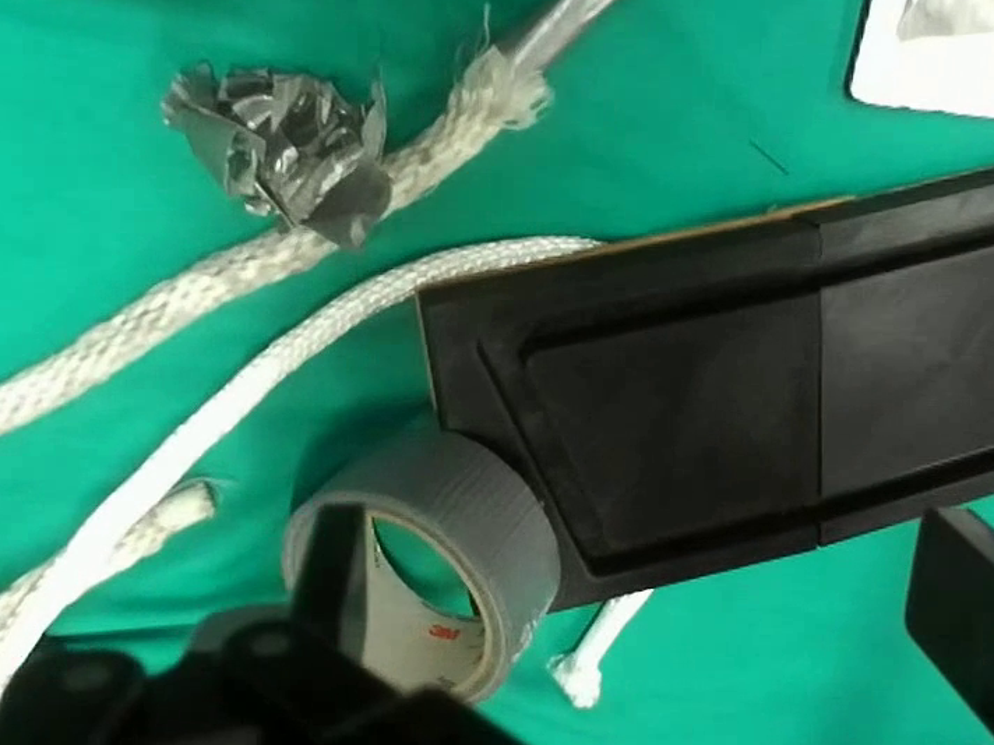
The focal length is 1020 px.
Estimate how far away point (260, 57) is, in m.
0.351
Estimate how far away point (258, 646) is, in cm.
11.3
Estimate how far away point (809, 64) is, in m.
0.389
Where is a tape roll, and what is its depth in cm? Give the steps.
Pixel: (430, 486)
Edges: (343, 470), (521, 651)
Size in pixels = √((521 − 343)² + (651 − 470)²) = 254 px
Physical size ≈ 8.9 cm
Distance from the camera = focal length × physical size / size in pixels = 1020 × 8.9 / 254 = 35.7 cm
